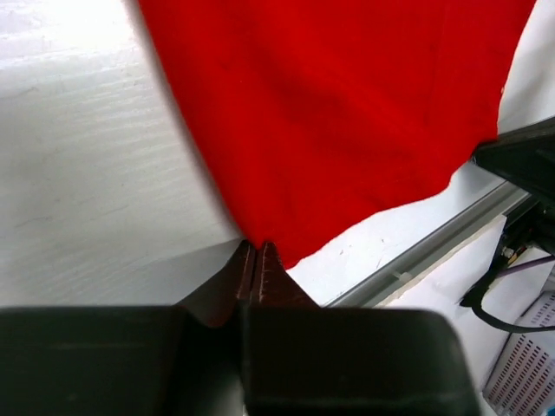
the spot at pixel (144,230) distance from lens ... 12 centimetres
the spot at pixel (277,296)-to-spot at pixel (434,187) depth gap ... 14 centimetres
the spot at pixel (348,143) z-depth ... 16 centimetres
